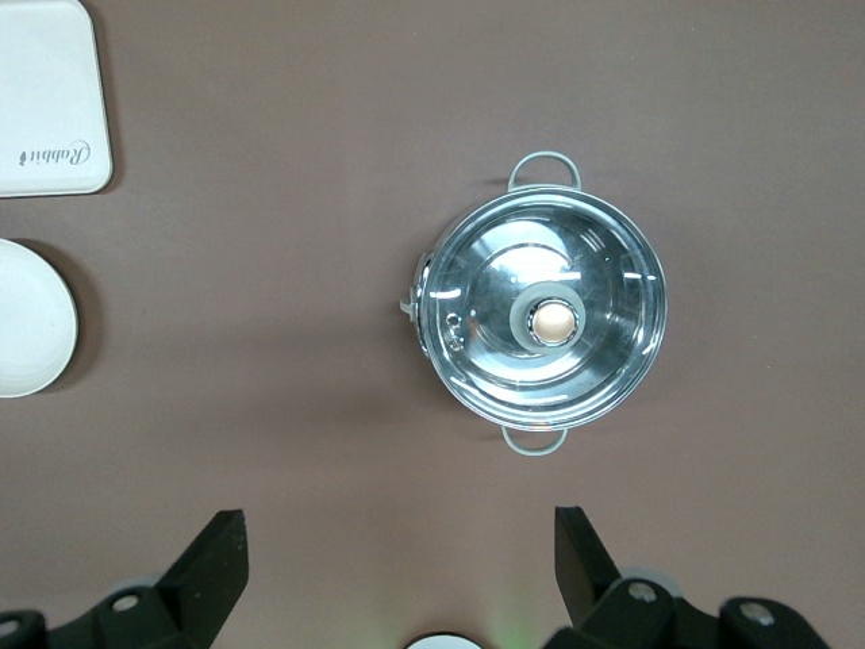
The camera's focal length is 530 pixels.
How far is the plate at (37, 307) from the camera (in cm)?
66.4
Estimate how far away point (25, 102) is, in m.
0.611
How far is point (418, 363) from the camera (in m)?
0.657
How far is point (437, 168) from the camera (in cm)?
61.8
